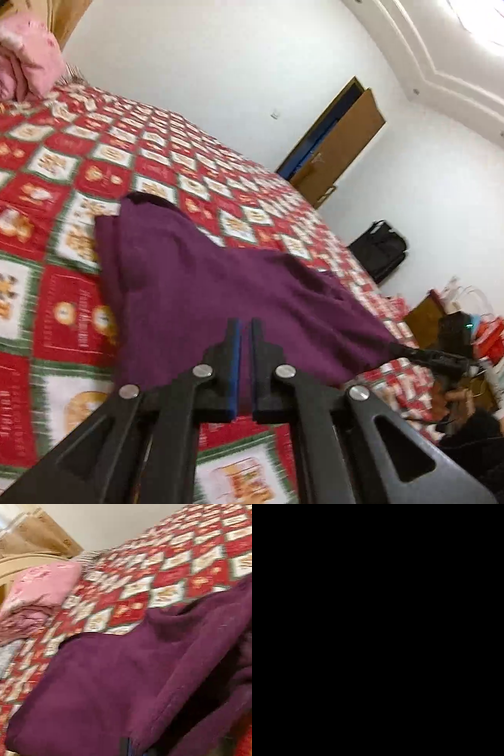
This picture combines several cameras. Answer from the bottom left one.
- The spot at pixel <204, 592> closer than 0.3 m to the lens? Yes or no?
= No
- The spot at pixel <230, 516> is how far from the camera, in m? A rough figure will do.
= 0.64
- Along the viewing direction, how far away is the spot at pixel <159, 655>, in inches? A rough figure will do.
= 10
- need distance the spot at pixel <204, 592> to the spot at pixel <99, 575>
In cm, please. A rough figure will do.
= 69
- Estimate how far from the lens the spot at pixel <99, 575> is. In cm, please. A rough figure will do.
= 99
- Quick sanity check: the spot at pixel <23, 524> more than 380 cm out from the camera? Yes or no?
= No
